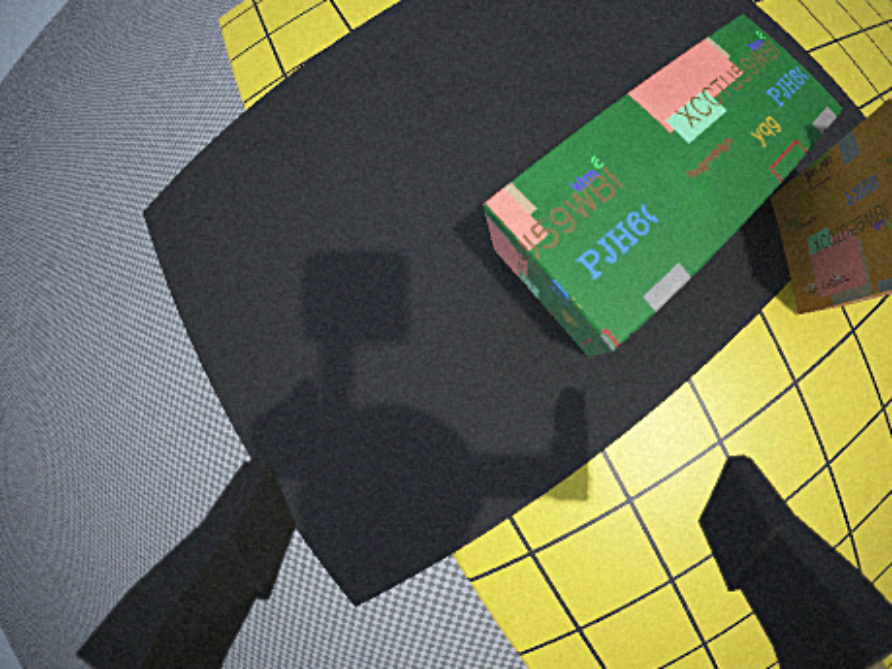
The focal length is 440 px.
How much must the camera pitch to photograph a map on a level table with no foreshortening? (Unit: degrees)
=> around 11°
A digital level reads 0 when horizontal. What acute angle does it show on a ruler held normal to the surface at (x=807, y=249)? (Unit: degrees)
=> around 0°
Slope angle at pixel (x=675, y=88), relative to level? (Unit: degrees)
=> around 0°
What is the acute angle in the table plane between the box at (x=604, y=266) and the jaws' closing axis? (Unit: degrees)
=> around 40°
